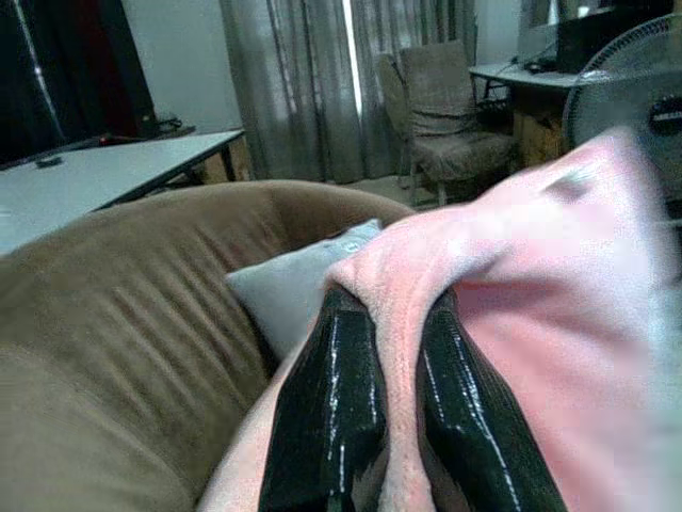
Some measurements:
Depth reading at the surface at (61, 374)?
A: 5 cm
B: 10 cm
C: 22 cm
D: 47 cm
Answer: D
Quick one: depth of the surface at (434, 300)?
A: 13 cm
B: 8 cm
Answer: B
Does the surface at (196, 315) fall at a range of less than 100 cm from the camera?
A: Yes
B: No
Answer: A
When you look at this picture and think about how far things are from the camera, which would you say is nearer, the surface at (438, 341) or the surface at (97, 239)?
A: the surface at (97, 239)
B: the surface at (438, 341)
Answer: B
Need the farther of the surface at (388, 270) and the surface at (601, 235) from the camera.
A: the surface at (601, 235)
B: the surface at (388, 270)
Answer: A
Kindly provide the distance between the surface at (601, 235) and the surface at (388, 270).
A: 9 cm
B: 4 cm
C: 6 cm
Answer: A
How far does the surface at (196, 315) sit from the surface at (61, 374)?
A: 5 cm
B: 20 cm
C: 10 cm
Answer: B
